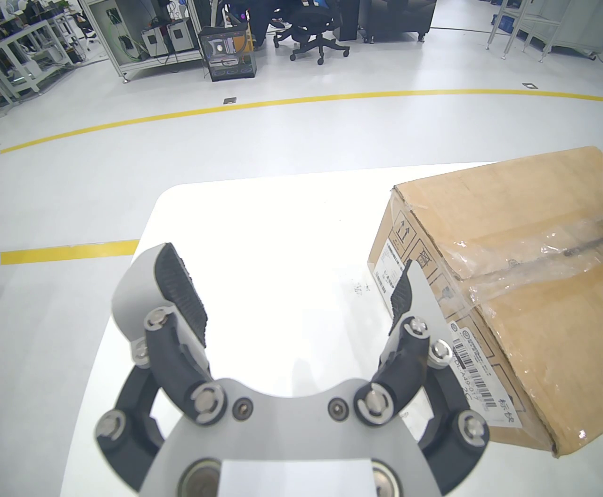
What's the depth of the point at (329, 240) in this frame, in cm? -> 40 centimetres.
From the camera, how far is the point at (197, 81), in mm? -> Around 2351 millimetres.
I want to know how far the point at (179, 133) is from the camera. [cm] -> It's about 179 centimetres away.
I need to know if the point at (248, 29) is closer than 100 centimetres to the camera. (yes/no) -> No
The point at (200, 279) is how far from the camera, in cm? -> Its depth is about 38 centimetres.
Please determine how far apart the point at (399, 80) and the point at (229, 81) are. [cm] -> Around 171 centimetres, point to point.
